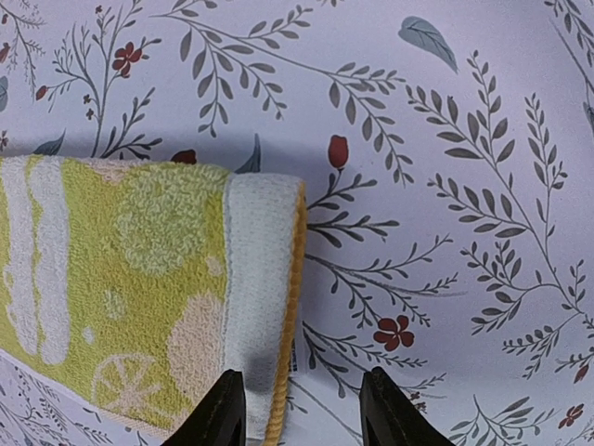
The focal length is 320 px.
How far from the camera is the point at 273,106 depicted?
9.3 cm

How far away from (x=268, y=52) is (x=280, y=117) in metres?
0.022

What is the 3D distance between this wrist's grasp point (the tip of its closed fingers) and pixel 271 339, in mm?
18

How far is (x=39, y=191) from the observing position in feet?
0.319

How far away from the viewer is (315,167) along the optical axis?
95 mm

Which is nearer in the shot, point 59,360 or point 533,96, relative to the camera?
point 533,96

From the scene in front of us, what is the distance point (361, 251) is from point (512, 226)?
54 millimetres

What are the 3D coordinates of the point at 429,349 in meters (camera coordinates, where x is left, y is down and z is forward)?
(-0.047, 0.046, 0.101)

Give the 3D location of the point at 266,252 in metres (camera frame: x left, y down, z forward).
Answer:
(0.009, 0.009, 0.090)

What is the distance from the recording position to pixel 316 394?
0.355 ft

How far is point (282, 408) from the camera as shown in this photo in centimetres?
10.4

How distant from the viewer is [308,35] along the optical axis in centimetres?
8.8

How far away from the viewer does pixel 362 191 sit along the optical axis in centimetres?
9.5

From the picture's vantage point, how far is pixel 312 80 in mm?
91

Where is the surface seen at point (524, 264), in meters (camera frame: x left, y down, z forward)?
(-0.081, 0.015, 0.092)

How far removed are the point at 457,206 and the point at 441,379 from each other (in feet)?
0.217

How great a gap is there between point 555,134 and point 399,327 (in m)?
0.090

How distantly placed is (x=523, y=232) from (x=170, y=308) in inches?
4.96

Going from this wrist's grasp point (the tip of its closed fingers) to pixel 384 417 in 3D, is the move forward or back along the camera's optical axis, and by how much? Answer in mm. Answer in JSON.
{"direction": "back", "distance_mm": 23}

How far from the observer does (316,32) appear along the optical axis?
0.088m

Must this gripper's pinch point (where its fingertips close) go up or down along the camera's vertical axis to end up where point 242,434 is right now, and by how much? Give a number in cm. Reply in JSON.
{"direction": "down", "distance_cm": 2.1}

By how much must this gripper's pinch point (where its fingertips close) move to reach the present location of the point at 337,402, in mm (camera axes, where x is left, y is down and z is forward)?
(-14, 18, 15)

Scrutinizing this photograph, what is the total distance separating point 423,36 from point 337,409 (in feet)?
0.450

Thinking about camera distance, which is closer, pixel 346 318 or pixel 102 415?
pixel 346 318

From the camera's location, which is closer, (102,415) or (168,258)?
(168,258)
